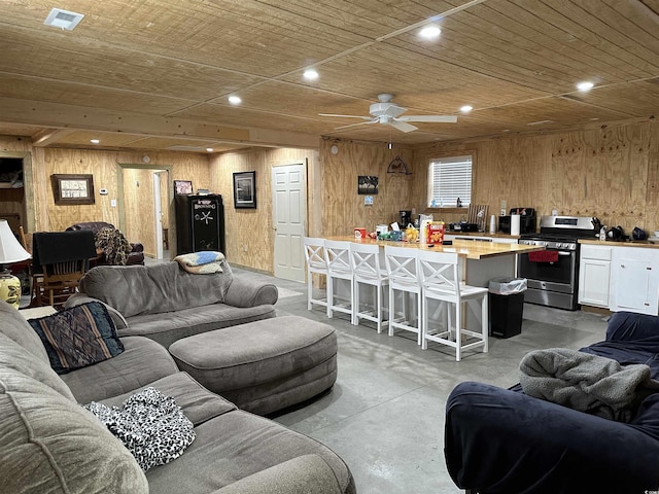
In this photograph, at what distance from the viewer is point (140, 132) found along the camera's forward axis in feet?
17.5

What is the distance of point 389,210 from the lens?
316 inches

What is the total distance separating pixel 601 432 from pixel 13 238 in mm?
3620

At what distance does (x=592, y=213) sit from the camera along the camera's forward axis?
611cm

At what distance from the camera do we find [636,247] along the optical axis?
5.27 metres

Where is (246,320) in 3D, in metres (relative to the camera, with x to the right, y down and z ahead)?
(-0.71, 0.63, 3.97)

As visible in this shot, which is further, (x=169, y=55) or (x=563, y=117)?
(x=563, y=117)

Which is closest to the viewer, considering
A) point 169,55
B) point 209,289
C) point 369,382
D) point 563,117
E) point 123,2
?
point 123,2

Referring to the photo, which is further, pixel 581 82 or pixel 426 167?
pixel 426 167

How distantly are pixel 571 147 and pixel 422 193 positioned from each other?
99.7 inches

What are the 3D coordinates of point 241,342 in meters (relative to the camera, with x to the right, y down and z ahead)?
(-0.57, 0.61, 3.00)

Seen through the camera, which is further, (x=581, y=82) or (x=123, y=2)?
(x=581, y=82)

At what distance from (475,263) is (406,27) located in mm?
2650

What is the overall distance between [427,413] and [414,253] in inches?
65.4

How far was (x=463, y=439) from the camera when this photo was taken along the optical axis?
1.82 metres

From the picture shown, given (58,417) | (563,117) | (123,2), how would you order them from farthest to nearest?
(563,117) > (123,2) > (58,417)

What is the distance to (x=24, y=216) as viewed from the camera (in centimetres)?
796

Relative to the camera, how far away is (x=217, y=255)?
454 centimetres

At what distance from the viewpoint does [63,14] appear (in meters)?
2.39

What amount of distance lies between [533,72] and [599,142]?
3.13 metres

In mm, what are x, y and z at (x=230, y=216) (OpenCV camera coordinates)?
(-2045, -625, 9586)

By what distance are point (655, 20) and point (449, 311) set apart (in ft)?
9.11

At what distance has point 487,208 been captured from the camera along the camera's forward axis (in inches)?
284
